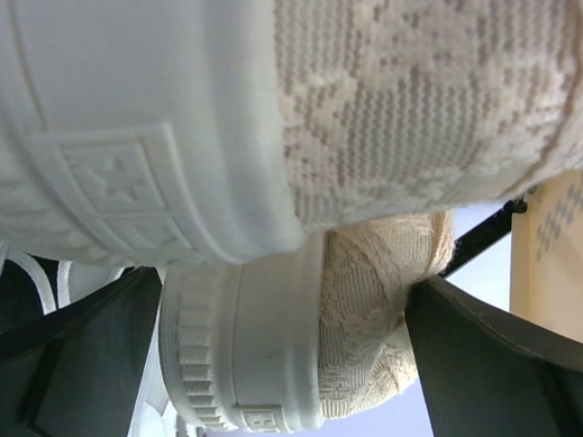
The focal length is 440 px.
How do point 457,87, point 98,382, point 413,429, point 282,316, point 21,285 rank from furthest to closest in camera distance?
point 413,429 > point 21,285 > point 282,316 > point 98,382 > point 457,87

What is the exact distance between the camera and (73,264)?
0.919 feet

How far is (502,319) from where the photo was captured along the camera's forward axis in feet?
0.31

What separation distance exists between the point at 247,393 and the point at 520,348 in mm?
78

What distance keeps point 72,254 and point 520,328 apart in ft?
0.28

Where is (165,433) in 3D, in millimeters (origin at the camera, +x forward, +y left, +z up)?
(536, 156, -267)

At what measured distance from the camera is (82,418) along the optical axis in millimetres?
92

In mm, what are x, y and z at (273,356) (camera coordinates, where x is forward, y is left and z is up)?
(125, 5, -39)

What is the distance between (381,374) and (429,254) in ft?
0.14

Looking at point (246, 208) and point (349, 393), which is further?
point (349, 393)

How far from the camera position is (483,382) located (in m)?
0.09

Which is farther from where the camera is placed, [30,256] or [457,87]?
[30,256]

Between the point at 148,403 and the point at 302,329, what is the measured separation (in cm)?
50.1

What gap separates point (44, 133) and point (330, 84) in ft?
0.10

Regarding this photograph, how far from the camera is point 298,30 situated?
4.1cm

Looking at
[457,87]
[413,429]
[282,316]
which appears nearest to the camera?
[457,87]

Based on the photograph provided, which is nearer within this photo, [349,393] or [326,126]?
[326,126]

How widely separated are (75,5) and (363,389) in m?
0.13

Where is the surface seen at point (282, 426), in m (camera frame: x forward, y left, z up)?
(0.136, 0.003, -0.065)

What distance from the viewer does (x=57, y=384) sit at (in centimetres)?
8.2

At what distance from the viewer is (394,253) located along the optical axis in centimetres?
12.5

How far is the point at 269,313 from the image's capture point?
0.12m

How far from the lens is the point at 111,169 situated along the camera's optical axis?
0.149ft
